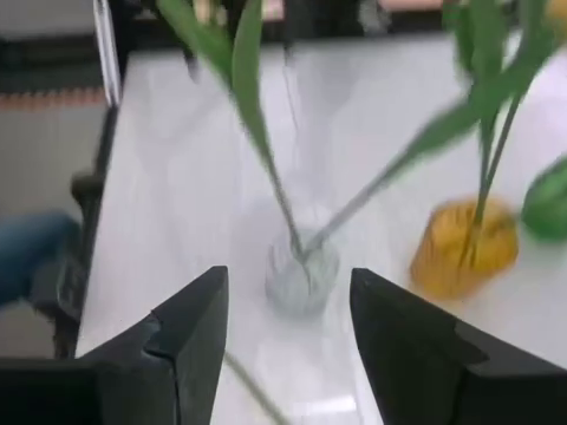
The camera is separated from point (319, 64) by 604 mm.
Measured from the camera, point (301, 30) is 636 mm away.
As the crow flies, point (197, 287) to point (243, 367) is 270 mm.
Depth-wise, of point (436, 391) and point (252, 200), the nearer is point (436, 391).
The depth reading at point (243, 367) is 329 mm.
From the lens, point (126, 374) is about 38 mm away.
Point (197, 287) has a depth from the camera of 86 mm.
